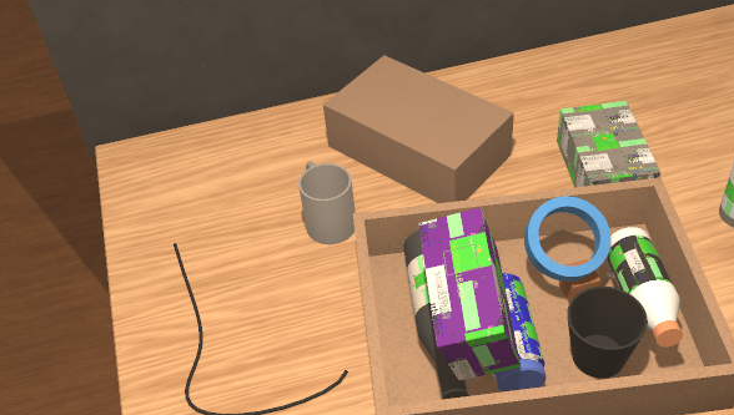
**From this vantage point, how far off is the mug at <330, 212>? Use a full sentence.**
In camera coordinates, the mug at <330, 212> has a depth of 1.165 metres.

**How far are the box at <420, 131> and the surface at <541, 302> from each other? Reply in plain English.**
Straight-line distance, the box at <420, 131> to the surface at <541, 302>: 0.291 metres.

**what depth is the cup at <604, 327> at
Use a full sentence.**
From the viewpoint of this photo, the cup at <604, 327> is 1.060 metres away.

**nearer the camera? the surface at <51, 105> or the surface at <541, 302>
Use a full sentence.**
Looking at the surface at <51, 105> and the surface at <541, 302>, the camera sits closer to the surface at <541, 302>.

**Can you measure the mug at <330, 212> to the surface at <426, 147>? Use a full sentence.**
The distance from the mug at <330, 212> to the surface at <426, 147> is 0.161 metres.

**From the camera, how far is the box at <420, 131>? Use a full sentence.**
The distance from the camera to the box at <420, 131> is 1.232 metres.

